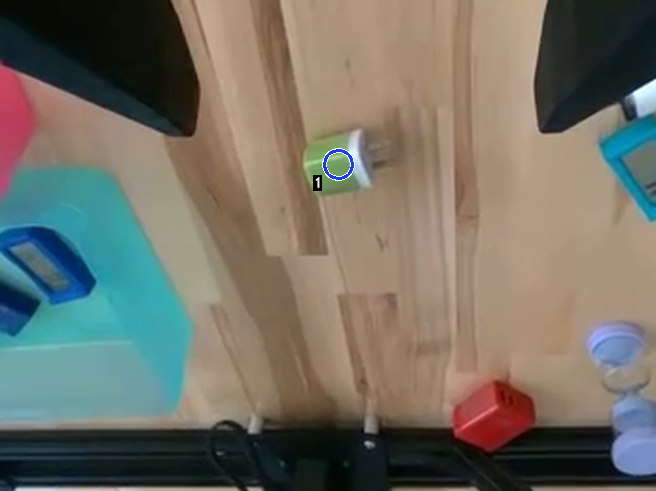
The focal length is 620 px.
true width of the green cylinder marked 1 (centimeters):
3.8
